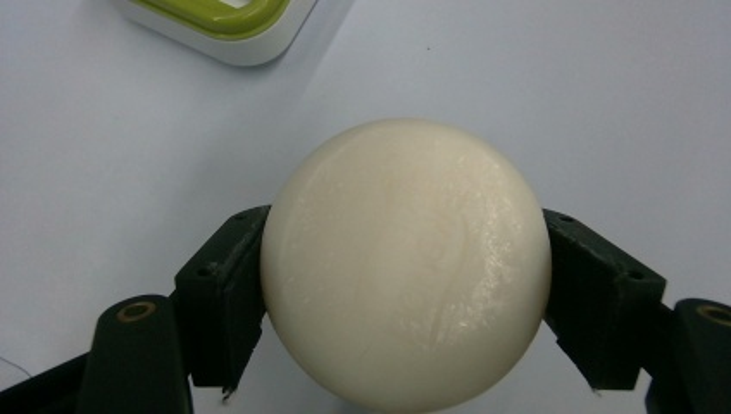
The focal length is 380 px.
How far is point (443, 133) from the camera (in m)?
0.081
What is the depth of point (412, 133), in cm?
8.0
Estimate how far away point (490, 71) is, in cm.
17.9
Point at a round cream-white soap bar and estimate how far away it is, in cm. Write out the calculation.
Location: (407, 249)
Edge pixels: (262, 265), (549, 265)
Span in the image = 549 - 262 = 287 px
Actual span ~ 5.9 cm
Distance from the camera = focal length * actual span / span in the image = 380 * 5.9 / 287 = 7.8 cm
